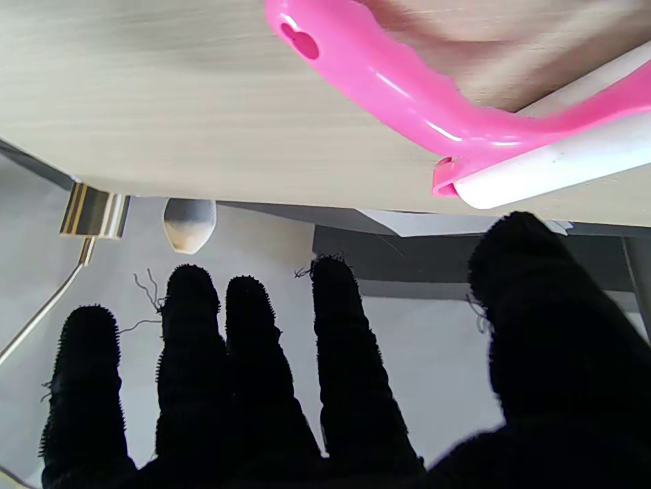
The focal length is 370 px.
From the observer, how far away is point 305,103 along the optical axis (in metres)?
0.209

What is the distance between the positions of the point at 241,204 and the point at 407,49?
352mm

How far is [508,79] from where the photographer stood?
178 mm

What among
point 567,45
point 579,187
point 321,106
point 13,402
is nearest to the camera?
point 567,45

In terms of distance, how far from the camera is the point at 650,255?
0.438 metres

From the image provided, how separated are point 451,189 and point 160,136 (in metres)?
0.203

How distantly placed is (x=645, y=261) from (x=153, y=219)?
0.565 m

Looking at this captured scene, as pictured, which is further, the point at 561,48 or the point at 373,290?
the point at 373,290

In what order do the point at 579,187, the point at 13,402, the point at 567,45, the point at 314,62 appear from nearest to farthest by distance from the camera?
the point at 314,62
the point at 567,45
the point at 579,187
the point at 13,402

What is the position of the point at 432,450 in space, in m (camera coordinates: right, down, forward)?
(0.114, 0.222, 0.405)

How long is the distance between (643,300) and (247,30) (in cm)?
48.6

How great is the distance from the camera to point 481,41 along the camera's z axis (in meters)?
0.157

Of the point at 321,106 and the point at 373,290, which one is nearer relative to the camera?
the point at 321,106

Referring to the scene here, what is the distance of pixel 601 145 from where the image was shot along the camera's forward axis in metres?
0.158

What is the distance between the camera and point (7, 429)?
0.350 meters

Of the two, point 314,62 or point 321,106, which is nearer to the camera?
point 314,62

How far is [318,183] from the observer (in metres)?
0.327

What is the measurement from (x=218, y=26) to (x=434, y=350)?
1.310 ft

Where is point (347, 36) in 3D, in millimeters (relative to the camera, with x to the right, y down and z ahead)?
(7, -66, 120)

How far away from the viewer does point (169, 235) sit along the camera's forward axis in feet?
1.419

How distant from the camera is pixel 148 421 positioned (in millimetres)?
391

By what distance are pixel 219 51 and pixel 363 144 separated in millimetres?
111

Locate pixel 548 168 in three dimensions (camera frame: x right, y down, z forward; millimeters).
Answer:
(100, -34, 176)
